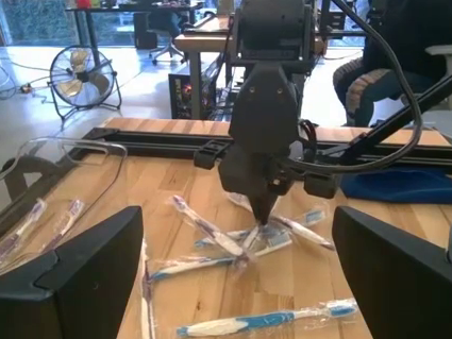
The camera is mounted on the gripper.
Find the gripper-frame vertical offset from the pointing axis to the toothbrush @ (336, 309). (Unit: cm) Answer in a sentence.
I'd say 21.3cm down.
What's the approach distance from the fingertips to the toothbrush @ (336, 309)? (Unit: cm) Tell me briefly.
Approximately 18.6cm.
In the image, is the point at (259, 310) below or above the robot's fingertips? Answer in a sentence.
In the image, the point at (259, 310) is below the robot's fingertips.
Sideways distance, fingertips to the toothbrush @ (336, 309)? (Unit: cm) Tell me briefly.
11.8cm right, approximately.
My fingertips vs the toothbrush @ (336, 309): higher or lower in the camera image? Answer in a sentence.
The fingertips are higher in the camera image.
